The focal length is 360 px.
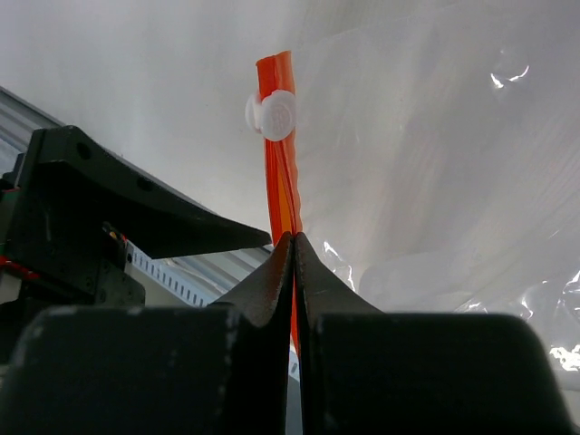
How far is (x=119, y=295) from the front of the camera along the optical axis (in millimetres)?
198

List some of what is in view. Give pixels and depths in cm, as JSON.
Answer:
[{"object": "small white slider clip", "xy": [272, 113], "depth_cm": 12.4}]

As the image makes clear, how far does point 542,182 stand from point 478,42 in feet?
0.338

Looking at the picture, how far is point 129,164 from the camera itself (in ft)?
1.427

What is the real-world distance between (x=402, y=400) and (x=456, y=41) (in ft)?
0.859

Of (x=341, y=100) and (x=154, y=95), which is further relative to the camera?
(x=154, y=95)

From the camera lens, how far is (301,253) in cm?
12.3

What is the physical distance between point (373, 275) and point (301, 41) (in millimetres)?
211

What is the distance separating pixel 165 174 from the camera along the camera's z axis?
0.411 meters

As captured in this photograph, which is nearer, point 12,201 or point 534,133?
point 12,201

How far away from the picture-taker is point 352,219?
1.041ft

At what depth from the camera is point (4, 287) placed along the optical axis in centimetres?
13.0

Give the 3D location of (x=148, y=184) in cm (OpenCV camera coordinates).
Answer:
(-7.7, -1.9, 18.6)

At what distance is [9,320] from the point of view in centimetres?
12.4

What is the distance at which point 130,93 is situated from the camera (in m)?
0.390

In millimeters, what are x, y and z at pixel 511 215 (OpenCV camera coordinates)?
(158, -3, 255)

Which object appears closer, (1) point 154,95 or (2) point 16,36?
(1) point 154,95

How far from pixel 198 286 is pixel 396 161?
0.301 meters
